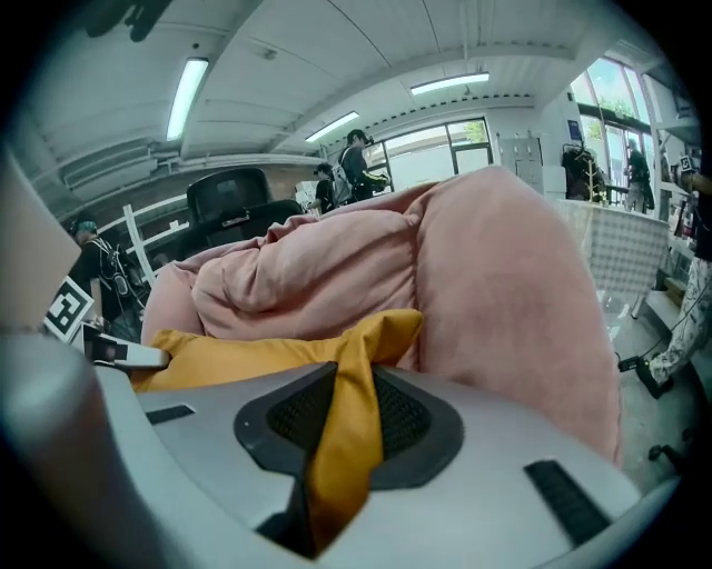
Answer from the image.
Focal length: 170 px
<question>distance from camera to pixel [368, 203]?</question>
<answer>19.4cm</answer>
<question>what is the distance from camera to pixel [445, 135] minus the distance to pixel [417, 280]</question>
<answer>279.7cm</answer>
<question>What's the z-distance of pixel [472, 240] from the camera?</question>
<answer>11.5cm</answer>
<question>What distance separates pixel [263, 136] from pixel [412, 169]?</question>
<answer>360.0cm</answer>
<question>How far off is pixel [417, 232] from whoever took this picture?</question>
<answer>16.7cm</answer>
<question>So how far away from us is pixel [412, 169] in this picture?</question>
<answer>377.7cm</answer>
